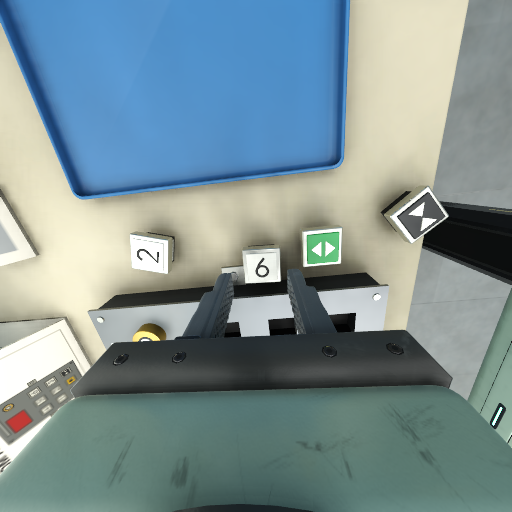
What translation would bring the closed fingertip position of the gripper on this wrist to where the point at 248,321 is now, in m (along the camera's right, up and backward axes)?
(-0.011, -0.042, -0.026)

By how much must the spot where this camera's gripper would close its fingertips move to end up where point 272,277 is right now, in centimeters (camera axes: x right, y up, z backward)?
(1.2, 0.2, -1.7)

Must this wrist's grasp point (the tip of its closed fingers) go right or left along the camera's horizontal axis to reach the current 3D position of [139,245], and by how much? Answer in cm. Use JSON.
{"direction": "left", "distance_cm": 10.5}

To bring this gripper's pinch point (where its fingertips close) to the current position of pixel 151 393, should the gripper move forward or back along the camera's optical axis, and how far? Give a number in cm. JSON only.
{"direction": "back", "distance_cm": 10.5}

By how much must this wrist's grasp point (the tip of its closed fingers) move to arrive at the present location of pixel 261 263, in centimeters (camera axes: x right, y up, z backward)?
(0.2, 1.5, -1.2)

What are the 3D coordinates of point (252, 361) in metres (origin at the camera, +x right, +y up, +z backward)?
(-0.001, -0.034, -0.063)

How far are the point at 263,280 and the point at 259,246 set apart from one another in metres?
0.031

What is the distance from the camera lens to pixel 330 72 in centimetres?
14.4

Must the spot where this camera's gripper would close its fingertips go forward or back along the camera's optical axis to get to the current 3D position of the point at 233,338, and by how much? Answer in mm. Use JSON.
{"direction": "back", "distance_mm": 89}

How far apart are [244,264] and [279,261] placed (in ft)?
0.103

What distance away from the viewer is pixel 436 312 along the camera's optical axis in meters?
1.156

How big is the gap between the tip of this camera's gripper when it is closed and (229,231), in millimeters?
62

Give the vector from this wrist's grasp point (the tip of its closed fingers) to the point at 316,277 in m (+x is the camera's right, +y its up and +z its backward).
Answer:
(0.060, -0.001, -0.044)

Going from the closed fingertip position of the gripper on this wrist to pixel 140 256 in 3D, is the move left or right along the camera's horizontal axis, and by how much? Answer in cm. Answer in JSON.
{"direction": "left", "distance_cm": 10.6}

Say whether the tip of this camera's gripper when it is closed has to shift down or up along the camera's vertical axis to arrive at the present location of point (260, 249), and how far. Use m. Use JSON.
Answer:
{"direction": "up", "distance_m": 0.027}

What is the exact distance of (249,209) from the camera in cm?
18.5

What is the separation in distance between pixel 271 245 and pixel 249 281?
0.039 m

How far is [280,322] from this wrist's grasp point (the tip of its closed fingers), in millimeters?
72

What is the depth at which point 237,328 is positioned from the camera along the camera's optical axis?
8.40 inches

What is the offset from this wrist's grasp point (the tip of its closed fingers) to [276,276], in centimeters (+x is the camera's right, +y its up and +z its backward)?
(1.5, 0.3, -1.6)
